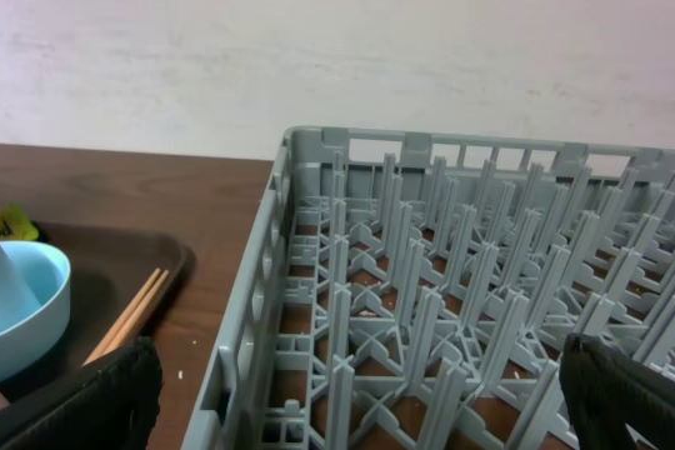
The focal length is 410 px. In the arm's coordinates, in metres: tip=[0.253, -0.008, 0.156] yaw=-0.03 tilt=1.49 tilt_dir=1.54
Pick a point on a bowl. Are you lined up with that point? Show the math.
Bowl: pixel (0, 355)
Going straight down, the gripper lands: below the picture
Gap right in the picture: about -0.211 m
Gap up in the picture: about 0.110 m
Picture right, in the arm's axes = (cos(yaw), sin(yaw)) = (cos(-0.03), sin(-0.03)) = (1.000, -0.030)
Picture up, in the arm's axes = (-sin(yaw), cos(yaw)) = (0.030, 1.000)
Move = gap right * picture right + gap up * picture up = -0.211 * (1.000, -0.030) + 0.110 * (0.030, 1.000) = (-0.208, 0.116) m
Target = tip + move = (0.253, -0.008) + (-0.208, 0.116) = (0.045, 0.108) m
Length of the move = sqrt((-0.208)^2 + 0.116^2) = 0.238 m
Lined up (within 0.02 m)? 0.238 >= 0.02, so no
